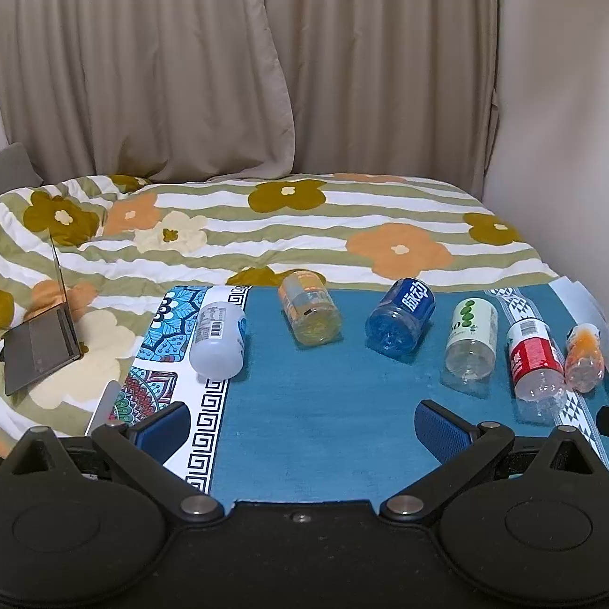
Q: Is the small white bottle at (216,352) over 3.8 centimetres wide?
A) Yes B) No
A: A
Q: Relative to the small white bottle at (216,352), tell me if the teal cloth at (318,424) is right or left in the image.
A) left B) right
A: B
